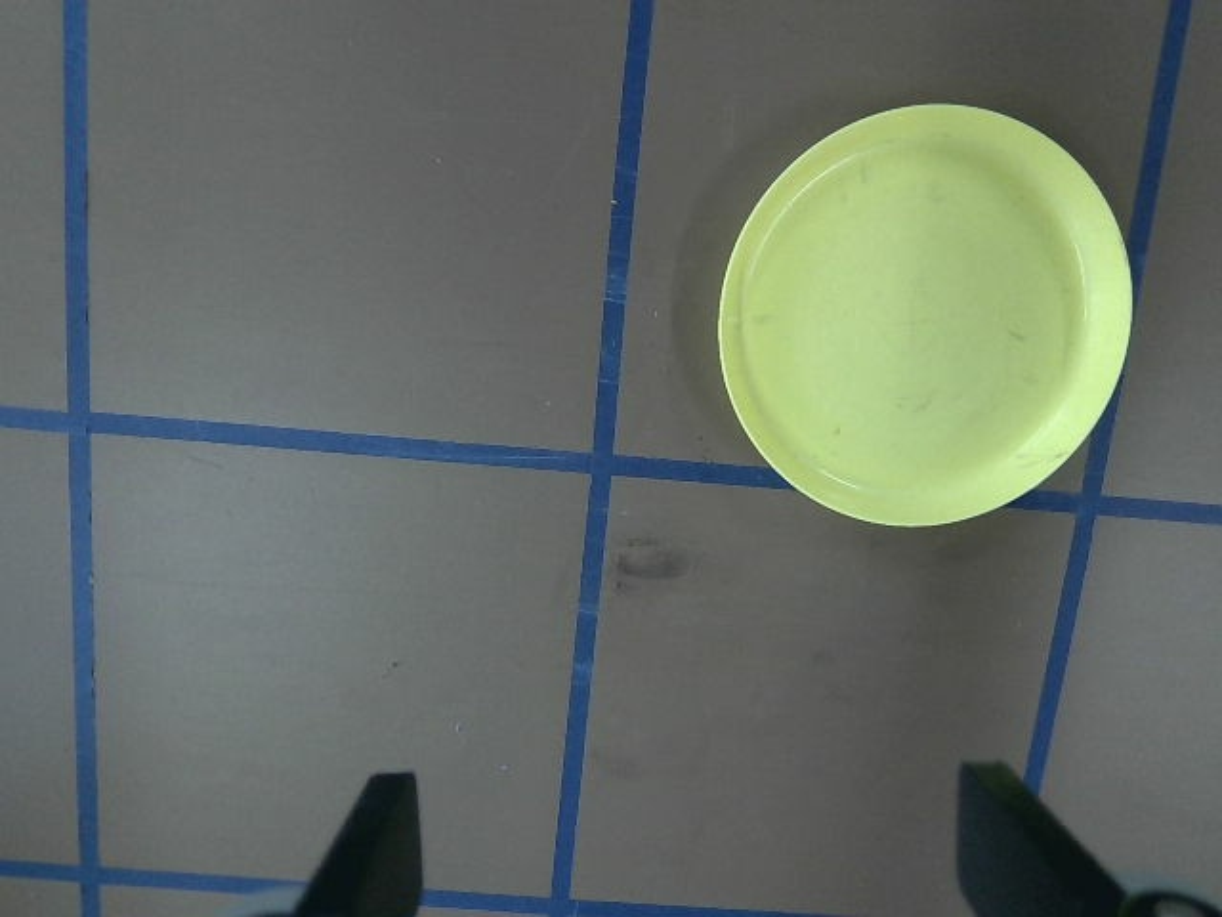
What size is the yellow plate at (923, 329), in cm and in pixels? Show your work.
Actual size: about 18.5 cm
Opposite edges: (773, 466), (1076, 164)
Apparent size = sqrt((1076 - 773)^2 + (466 - 164)^2) = 428 px
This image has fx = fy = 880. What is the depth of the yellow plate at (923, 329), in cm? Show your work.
Distance from the camera = focal length * actual size / apparent size = 880 * 18.5 / 428 = 38.0 cm
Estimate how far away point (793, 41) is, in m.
0.384
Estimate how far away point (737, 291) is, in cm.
39.8
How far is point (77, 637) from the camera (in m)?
0.431
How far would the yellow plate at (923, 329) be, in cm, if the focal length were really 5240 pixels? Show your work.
Distance from the camera = focal length * actual size / apparent size = 5240 * 18.5 / 428 = 226.5 cm
